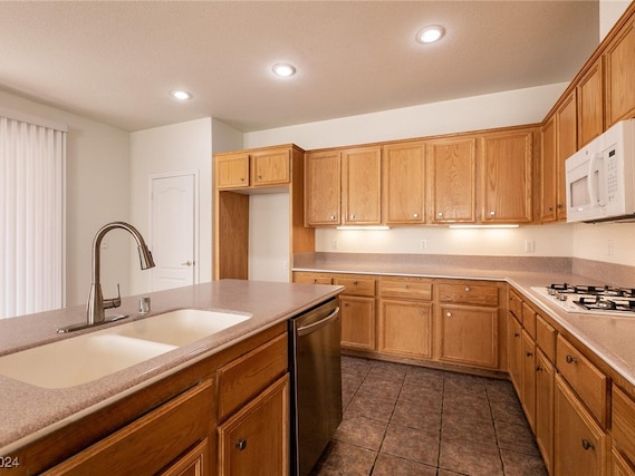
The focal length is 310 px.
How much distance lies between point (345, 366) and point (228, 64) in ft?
9.77

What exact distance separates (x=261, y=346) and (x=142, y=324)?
22.0 inches

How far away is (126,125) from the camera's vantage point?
4080 millimetres

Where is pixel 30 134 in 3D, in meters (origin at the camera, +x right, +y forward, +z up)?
(-3.04, 3.25, 1.10)

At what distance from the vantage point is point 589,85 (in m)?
1.90

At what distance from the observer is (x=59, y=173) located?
11.4ft

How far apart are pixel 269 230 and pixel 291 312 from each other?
2873 mm

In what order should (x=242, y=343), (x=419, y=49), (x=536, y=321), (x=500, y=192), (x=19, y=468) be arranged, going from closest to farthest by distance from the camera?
(x=19, y=468), (x=242, y=343), (x=536, y=321), (x=419, y=49), (x=500, y=192)

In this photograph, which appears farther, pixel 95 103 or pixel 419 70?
pixel 95 103

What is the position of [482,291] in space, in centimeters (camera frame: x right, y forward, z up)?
(146, 277, -48)

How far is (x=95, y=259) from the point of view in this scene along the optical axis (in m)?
1.21

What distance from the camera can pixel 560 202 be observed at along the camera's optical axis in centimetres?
237

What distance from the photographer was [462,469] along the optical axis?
5.63 ft

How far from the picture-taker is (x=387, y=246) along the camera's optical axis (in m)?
3.68

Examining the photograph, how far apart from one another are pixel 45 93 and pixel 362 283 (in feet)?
12.4

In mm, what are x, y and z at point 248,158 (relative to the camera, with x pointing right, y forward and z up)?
(-832, 3708, 949)

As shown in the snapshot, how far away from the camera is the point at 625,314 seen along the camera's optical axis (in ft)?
4.43

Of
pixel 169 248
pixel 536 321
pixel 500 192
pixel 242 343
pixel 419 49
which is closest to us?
pixel 242 343

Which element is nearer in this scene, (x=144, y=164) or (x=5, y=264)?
(x=5, y=264)

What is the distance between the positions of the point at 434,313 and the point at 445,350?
1.14ft

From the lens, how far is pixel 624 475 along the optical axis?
2.98ft

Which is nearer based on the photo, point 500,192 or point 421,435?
point 421,435

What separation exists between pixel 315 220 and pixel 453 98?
6.53 feet
